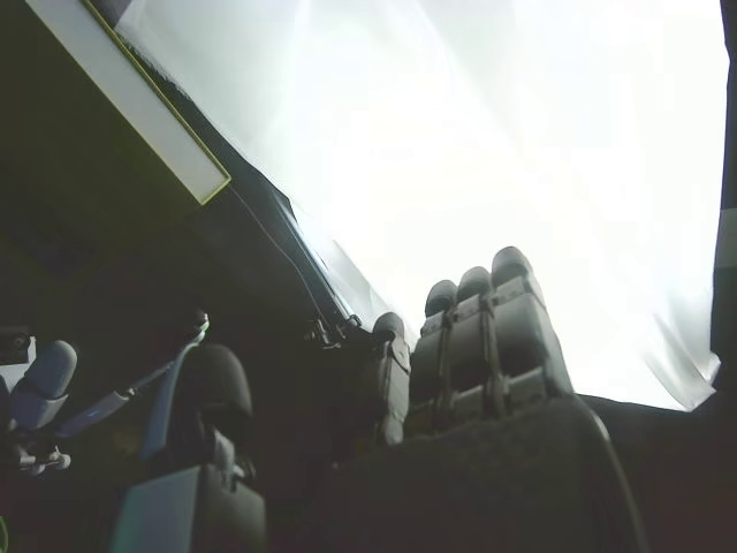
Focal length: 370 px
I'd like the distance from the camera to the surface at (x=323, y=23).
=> 298 mm
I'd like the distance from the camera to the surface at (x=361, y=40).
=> 302 mm
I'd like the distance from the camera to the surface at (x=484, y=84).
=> 302 mm
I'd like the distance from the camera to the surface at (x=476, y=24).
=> 282 mm
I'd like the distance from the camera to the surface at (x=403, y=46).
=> 299 mm
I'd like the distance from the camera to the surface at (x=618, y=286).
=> 366 mm
